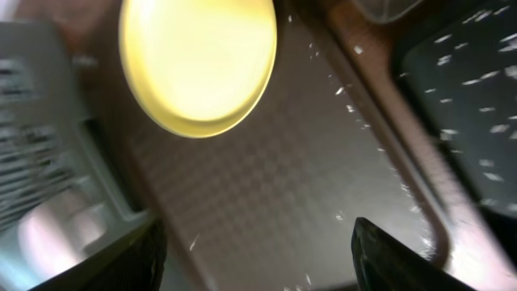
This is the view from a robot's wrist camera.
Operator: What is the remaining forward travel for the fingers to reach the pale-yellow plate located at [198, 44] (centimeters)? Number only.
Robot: 21.6
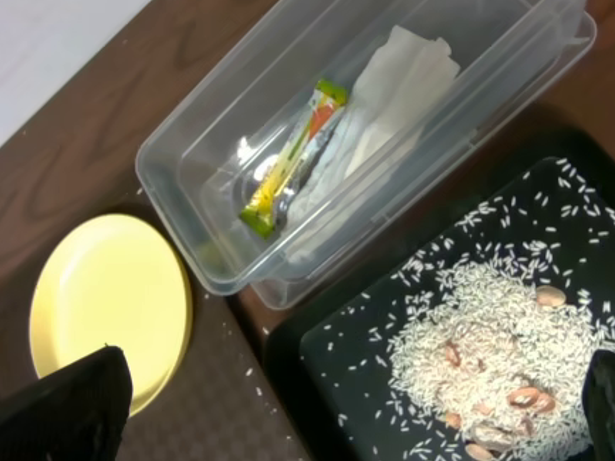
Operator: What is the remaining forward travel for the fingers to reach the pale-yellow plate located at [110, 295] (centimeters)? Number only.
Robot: 29.5
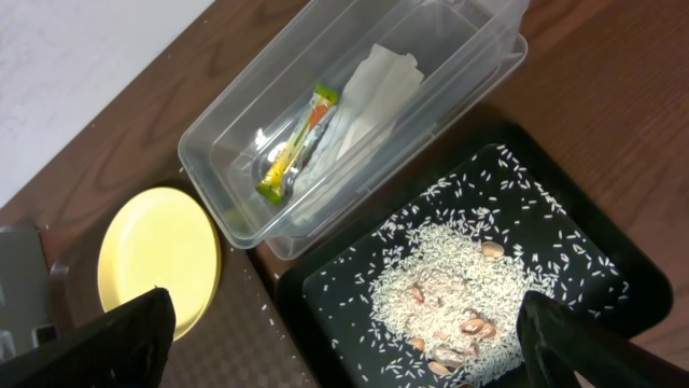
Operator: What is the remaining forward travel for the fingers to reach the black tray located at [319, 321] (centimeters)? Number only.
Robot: 19.7
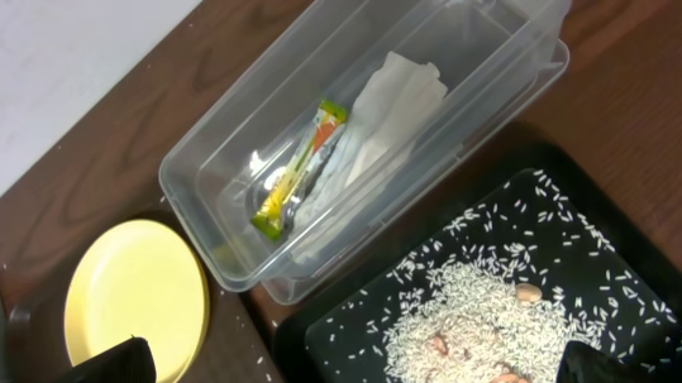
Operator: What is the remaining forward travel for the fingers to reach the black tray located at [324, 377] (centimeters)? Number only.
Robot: 19.7
